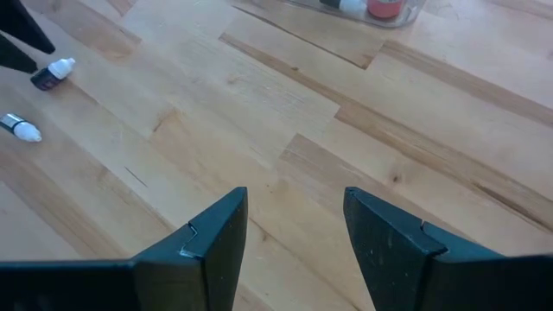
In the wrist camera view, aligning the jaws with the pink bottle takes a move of 9.2 centimetres right and 8.9 centimetres up.
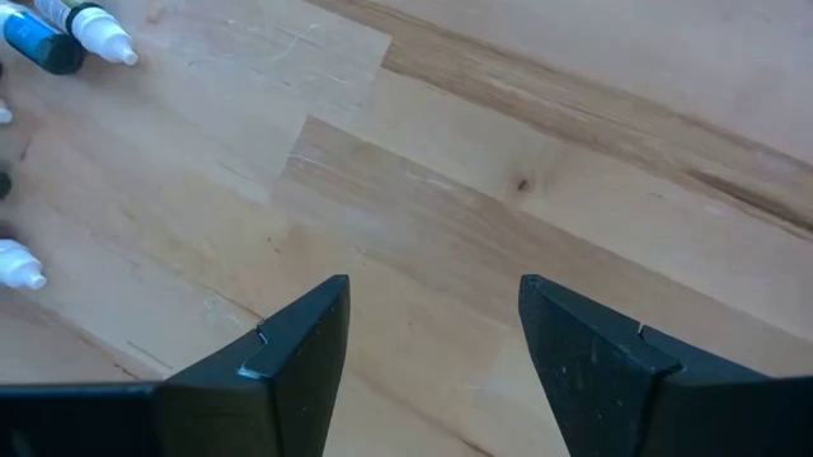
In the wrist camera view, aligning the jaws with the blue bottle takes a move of 16.5 centimetres left and 6.7 centimetres up.
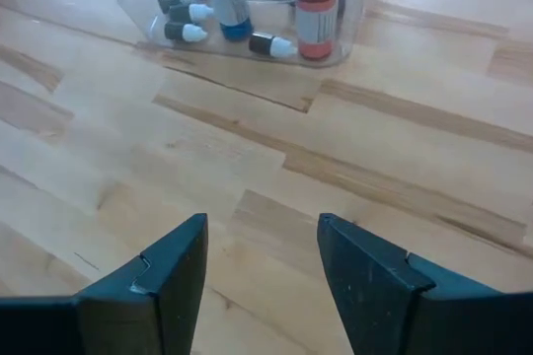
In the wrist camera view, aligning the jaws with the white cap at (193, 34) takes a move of 6.1 centimetres left and 7.8 centimetres up.
